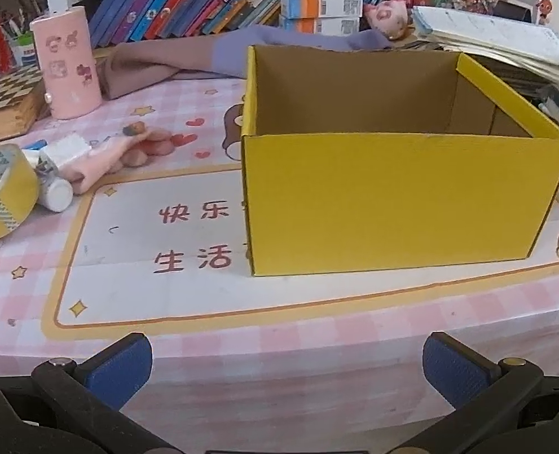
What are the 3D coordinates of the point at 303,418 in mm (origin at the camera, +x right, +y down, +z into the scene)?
(20, 157, 320)

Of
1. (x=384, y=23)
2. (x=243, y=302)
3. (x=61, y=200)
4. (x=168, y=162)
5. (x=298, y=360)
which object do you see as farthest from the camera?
(x=384, y=23)

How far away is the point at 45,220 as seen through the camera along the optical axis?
38.3 centimetres

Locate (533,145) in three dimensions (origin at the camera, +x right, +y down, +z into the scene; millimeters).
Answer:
(179, -58, 255)

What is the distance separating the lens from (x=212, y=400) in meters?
0.287

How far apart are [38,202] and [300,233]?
0.917 feet

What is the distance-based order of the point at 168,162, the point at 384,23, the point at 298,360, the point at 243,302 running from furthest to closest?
the point at 384,23, the point at 168,162, the point at 243,302, the point at 298,360

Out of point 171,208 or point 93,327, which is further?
point 171,208

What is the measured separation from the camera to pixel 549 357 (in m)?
0.329

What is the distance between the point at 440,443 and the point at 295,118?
0.435 meters

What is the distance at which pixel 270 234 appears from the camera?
0.961 ft

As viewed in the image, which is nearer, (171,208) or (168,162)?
(171,208)

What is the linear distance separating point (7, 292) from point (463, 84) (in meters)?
0.504

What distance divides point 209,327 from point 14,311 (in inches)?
6.63

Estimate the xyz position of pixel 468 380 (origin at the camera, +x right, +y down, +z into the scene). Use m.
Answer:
(0.050, 0.040, 0.098)

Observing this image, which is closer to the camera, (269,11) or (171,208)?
(171,208)

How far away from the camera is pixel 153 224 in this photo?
375 millimetres

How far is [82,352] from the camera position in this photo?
266 mm

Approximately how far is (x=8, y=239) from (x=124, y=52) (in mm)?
439

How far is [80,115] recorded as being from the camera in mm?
584

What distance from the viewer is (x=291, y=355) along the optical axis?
0.894 ft

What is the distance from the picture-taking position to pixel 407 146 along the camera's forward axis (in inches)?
9.91

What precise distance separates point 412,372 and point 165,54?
618 mm
